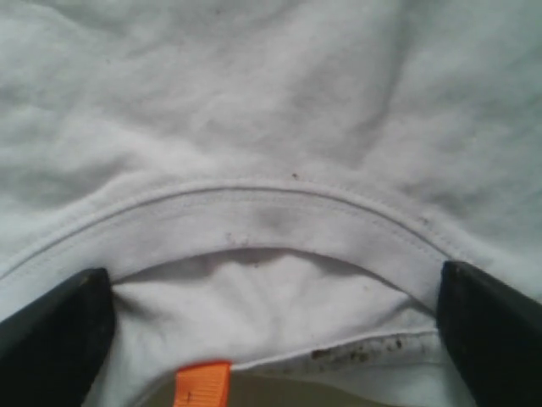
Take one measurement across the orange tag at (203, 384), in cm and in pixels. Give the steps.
Real size ≈ 1.4 cm
Edge pixels: (176, 384), (229, 384)
Size in the image = 229 - 176 = 53 px
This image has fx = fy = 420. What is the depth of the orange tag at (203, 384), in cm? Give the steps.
Depth = focal length × real size / size in the image = 420 × 1.4 / 53 = 11.1 cm
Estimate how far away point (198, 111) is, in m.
0.13
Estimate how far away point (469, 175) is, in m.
0.13
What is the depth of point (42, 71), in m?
0.13
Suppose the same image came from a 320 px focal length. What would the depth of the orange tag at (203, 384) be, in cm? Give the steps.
Depth = focal length × real size / size in the image = 320 × 1.4 / 53 = 8.5 cm
